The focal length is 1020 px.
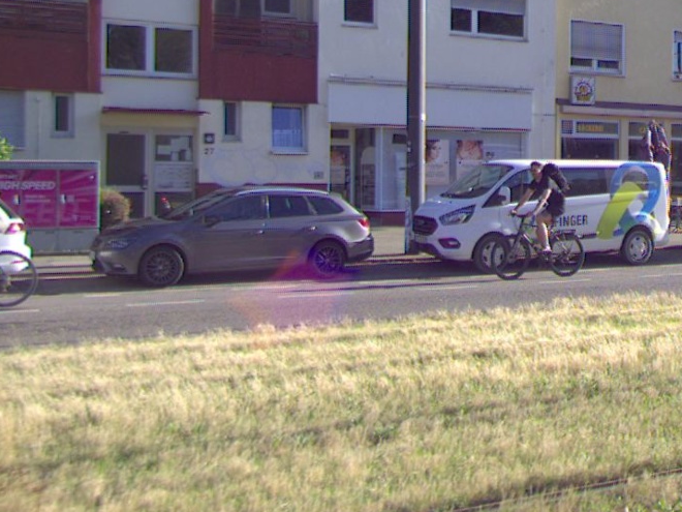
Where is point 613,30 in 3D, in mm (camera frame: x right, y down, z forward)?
(8421, -6770, 30673)

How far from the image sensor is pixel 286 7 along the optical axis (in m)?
28.1

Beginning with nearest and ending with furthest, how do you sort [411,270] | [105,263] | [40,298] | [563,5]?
[40,298]
[105,263]
[411,270]
[563,5]

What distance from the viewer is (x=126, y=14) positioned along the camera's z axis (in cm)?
2561

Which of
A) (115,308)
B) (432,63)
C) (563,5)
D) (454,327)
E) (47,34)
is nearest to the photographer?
(454,327)

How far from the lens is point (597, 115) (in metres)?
33.3

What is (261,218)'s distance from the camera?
1727 cm

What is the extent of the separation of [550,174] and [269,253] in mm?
4819

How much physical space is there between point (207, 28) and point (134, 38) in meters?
3.07

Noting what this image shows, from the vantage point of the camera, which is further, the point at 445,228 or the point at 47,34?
the point at 47,34

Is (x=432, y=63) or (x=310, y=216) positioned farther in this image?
(x=432, y=63)

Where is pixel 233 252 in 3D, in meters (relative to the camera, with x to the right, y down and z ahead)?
(-1.63, -0.07, 17.16)

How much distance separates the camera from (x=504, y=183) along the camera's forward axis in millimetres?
18342

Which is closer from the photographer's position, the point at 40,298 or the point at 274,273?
the point at 40,298

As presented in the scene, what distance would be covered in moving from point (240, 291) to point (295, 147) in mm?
13355

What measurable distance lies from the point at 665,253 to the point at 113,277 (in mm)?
10363

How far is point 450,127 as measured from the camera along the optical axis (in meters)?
28.7

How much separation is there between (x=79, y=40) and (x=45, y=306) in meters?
13.8

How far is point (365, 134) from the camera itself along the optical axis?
3164 cm

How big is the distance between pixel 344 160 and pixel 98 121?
359 inches

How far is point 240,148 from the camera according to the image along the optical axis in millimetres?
26532

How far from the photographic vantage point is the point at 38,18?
977 inches

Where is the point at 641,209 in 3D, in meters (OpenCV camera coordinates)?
(5.92, -0.83, 19.61)
